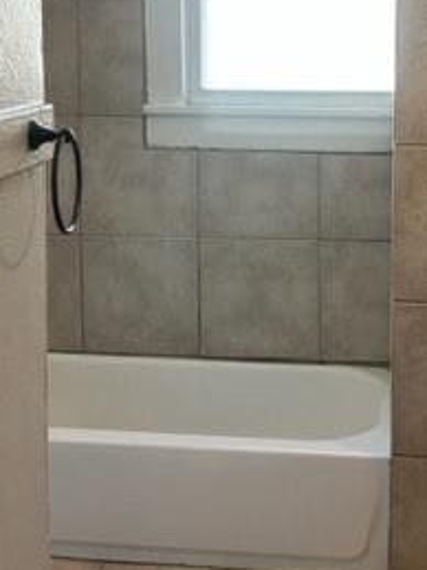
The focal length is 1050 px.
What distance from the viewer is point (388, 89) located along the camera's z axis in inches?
125

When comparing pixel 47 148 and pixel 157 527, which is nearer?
pixel 47 148

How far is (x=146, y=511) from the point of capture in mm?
2914

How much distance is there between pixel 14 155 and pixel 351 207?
73.1 inches

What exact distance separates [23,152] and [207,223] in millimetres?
1795

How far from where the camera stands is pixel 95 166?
3376mm

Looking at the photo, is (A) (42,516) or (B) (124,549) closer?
(A) (42,516)

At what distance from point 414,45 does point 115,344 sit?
152 centimetres

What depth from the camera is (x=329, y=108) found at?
3207mm

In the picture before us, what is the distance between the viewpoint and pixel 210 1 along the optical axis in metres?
3.22

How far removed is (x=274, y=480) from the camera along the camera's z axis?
2.83m

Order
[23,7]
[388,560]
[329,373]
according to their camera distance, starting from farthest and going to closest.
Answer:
[329,373] → [388,560] → [23,7]

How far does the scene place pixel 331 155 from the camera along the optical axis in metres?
3.22

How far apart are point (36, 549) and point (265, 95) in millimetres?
1827

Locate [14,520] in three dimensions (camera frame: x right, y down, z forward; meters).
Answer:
(-0.30, 0.35, 1.67)

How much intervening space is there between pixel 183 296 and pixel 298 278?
378mm

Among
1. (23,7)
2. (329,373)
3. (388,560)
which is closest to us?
(23,7)

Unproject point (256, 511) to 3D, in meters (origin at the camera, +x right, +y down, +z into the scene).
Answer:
(0.12, 0.58, 2.86)

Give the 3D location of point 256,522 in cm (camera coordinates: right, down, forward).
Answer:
(12, 61, 287)

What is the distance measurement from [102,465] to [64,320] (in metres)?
0.76

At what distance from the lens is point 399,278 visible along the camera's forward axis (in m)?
2.64

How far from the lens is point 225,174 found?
330 cm
